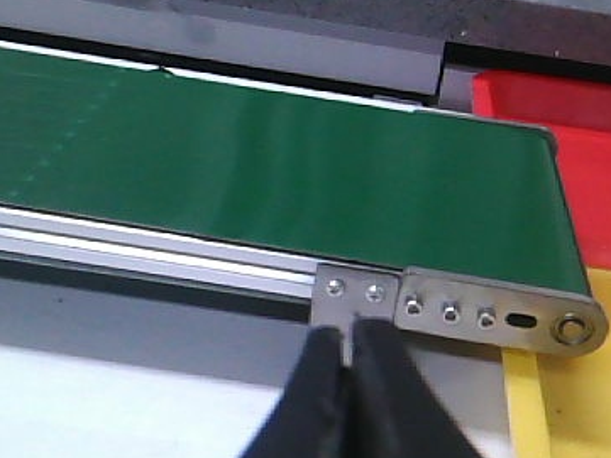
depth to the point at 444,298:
0.32 meters
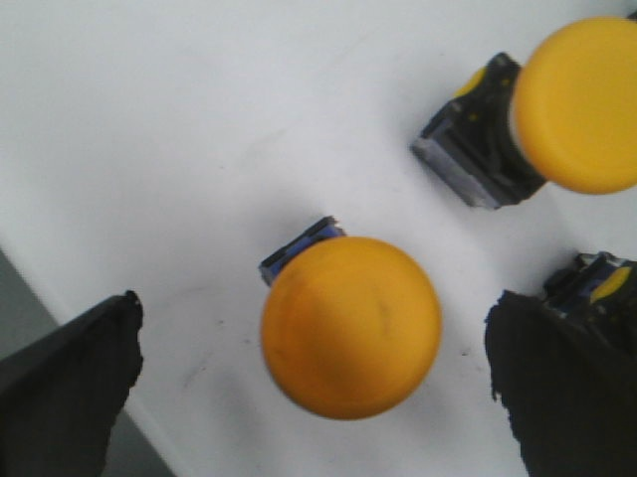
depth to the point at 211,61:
0.17 meters
